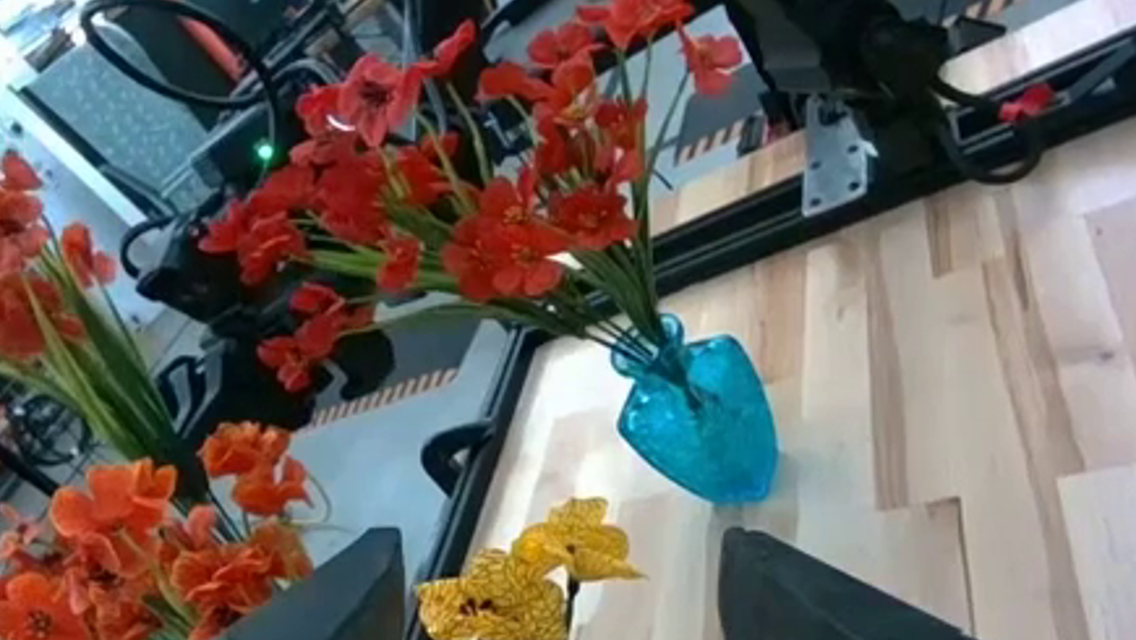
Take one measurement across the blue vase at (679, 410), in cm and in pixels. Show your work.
Real span ≈ 8.9 cm
Endpoints: (621, 417), (766, 401)
Span in the image = sqrt((766 - 621)^2 + (417 - 401)^2) = 146 px
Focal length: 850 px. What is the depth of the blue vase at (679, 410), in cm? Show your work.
Depth = focal length * real span / span in the image = 850 * 8.9 / 146 = 51.8 cm
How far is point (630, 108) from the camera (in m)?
0.358
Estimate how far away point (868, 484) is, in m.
0.485
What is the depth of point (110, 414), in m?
0.378
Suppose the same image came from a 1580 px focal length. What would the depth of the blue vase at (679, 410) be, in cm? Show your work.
Depth = focal length * real span / span in the image = 1580 * 8.9 / 146 = 96.3 cm
